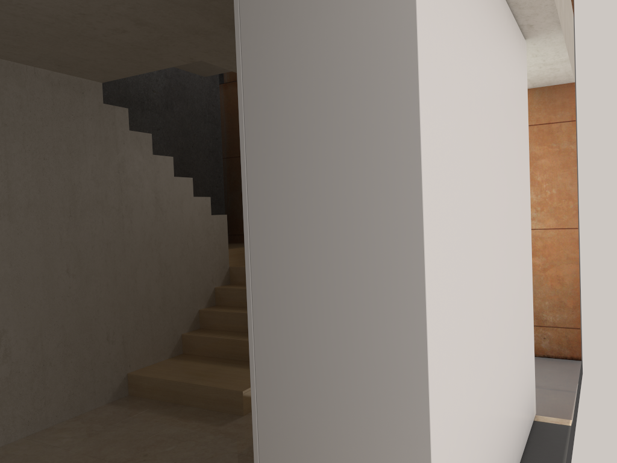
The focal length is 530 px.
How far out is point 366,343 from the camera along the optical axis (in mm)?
1552

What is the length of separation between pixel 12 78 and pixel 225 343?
259cm

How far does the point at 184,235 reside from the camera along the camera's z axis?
4958mm

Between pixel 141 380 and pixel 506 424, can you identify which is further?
pixel 141 380

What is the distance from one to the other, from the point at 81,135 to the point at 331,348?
3.16 m

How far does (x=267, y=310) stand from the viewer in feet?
5.62

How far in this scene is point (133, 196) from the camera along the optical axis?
443 cm

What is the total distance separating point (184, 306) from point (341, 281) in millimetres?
3623

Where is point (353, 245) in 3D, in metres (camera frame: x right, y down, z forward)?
(0.13, 0.04, 1.56)

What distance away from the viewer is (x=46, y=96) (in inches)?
148

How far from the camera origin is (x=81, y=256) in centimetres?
398

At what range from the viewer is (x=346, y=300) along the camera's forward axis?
158 centimetres

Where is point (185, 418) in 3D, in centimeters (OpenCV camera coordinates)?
(-87, 132, 380)

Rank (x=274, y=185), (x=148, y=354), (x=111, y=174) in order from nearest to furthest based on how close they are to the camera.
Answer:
(x=274, y=185), (x=111, y=174), (x=148, y=354)

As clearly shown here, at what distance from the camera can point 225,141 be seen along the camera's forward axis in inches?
265

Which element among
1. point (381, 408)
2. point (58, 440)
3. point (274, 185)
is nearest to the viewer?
point (381, 408)

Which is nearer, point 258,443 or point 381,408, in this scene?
point 381,408

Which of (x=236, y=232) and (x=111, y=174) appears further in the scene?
(x=236, y=232)

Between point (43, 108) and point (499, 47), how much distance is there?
3001mm

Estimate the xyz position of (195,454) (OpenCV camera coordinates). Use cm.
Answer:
(-68, 134, 321)

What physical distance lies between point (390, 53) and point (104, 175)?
326 cm

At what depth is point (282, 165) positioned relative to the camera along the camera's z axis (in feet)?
5.45

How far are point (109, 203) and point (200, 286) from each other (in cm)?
130
